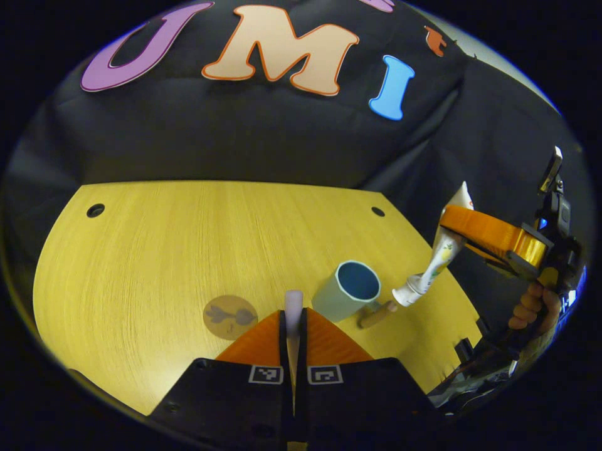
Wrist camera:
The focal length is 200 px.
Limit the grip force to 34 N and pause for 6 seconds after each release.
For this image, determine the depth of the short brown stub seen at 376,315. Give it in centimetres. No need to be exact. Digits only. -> 26
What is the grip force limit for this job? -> The grip force limit is 34 N.
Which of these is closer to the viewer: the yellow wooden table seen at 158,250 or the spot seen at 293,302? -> spot seen at 293,302
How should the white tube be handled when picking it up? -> Grip it gently so that it doesn't get squeezed and push out its contents.
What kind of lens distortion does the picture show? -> Strong fisheye distortion with dark corners.
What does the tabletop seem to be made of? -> It seems to be made of wood or a wood-look laminate with a light yellow grain.
